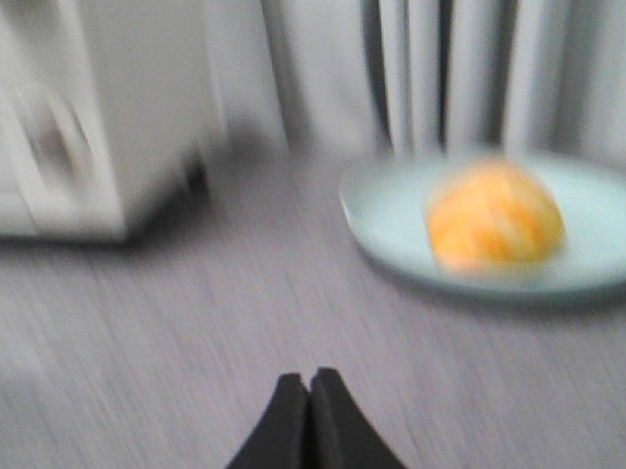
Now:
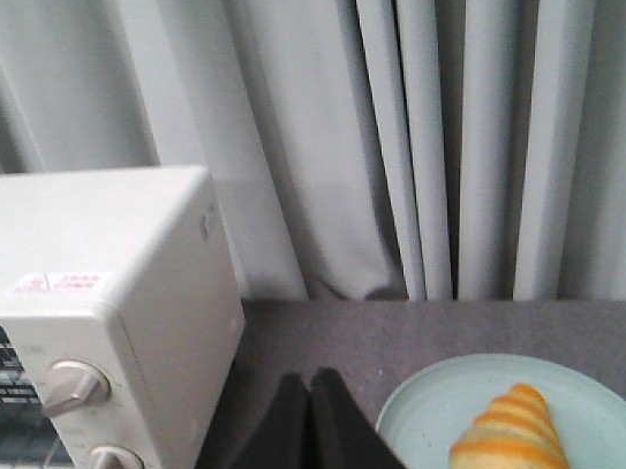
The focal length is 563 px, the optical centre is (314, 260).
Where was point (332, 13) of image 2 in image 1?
out of view
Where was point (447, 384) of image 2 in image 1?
[429, 193]
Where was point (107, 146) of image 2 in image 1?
out of view
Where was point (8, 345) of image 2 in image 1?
out of view
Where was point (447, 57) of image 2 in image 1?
out of view
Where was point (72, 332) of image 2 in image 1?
out of view
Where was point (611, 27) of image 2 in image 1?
out of view
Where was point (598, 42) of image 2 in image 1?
out of view
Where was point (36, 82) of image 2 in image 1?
out of view
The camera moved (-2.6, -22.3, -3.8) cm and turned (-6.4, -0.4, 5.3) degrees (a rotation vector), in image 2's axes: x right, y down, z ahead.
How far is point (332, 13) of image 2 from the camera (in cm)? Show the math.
In image 1: out of view, so can't triangulate
Estimated depth ≈ 51.2 cm
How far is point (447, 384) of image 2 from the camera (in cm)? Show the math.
In image 1: (429, 193)
Lens distortion: small
With the camera's turn undone = (429, 193) rotated by (6.4, 0.4, -5.3) degrees = (426, 117)
Parallax in y = 117 − 384 = -267 px
Pixels from centre = 117 − 260 = -143 px
Depth = (focal length × move down − pixels from centre × move ahead) / parallax = (563 × (-22.3) − (-143) × (-3.8)) / (-267) = (-12554.9 − 543.4) / (-267) = -13098.3 / (-267) = 49.1 cm
